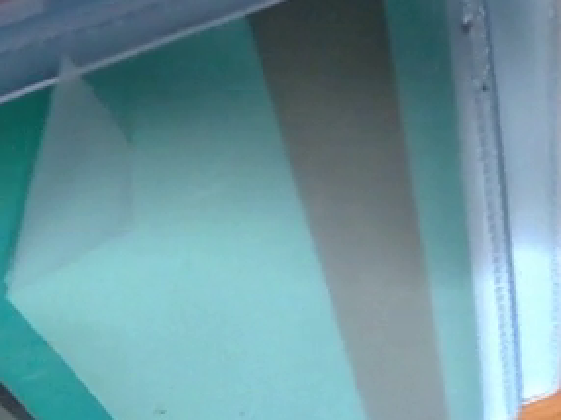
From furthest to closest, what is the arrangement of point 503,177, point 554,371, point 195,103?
point 554,371 > point 503,177 > point 195,103

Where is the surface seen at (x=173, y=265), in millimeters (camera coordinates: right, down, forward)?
(-11, 6, 86)

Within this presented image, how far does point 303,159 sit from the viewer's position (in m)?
0.084

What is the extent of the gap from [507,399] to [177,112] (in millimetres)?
81

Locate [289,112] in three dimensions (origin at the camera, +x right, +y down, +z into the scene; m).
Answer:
(0.001, -0.010, 0.080)

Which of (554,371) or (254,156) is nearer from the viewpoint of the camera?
(254,156)

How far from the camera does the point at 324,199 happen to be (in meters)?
0.088

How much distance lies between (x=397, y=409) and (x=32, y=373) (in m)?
0.054

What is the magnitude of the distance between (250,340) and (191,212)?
0.021 metres

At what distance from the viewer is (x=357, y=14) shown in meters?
0.077

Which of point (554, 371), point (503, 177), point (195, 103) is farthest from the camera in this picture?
point (554, 371)

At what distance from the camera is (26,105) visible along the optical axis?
7.2cm

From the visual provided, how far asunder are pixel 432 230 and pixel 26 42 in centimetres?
5.2

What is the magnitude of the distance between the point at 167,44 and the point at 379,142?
26 mm

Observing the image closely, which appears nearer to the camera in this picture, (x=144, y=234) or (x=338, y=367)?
(x=144, y=234)

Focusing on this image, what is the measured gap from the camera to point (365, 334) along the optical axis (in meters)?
0.103

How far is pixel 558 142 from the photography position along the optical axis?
100 mm

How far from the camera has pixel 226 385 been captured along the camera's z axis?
99 millimetres

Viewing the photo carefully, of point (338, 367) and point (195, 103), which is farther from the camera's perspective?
point (338, 367)

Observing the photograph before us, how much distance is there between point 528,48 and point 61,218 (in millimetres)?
56

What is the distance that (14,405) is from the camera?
0.096 meters

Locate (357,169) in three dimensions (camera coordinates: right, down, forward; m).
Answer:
(0.009, -0.005, 0.087)

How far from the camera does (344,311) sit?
0.326 feet
